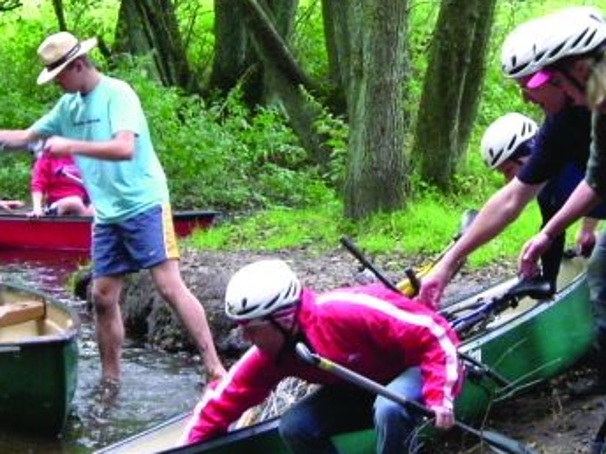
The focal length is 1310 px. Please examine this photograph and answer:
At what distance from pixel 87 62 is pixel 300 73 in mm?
8763

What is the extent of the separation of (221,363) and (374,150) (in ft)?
13.0

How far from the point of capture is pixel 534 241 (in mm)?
4955

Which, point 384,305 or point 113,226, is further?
point 113,226

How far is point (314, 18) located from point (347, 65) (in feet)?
22.9

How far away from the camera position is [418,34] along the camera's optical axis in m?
18.0

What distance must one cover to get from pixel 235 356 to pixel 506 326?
302 centimetres

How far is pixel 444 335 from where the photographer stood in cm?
488

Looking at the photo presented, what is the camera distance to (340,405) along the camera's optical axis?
205 inches

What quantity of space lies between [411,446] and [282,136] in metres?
12.7

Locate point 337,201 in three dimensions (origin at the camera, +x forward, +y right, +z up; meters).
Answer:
(13.56, 0.36, 0.26)

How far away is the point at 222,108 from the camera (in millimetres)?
18247

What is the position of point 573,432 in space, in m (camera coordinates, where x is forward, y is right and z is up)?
(5.99, 1.24, -0.94)

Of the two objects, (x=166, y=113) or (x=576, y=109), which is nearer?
(x=576, y=109)

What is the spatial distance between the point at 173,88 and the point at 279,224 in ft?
16.6

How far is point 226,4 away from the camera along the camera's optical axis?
65.5 ft

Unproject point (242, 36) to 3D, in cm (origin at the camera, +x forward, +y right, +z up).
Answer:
(2060, -96, 301)

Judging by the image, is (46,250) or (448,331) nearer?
(448,331)

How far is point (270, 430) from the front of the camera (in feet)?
17.6

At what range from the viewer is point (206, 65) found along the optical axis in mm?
22272

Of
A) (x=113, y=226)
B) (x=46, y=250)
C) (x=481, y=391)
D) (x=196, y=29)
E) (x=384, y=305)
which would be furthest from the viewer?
(x=196, y=29)

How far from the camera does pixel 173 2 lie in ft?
72.4

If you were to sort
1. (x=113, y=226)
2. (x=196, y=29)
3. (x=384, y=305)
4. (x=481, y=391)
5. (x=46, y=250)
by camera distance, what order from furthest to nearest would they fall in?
(x=196, y=29), (x=46, y=250), (x=113, y=226), (x=481, y=391), (x=384, y=305)
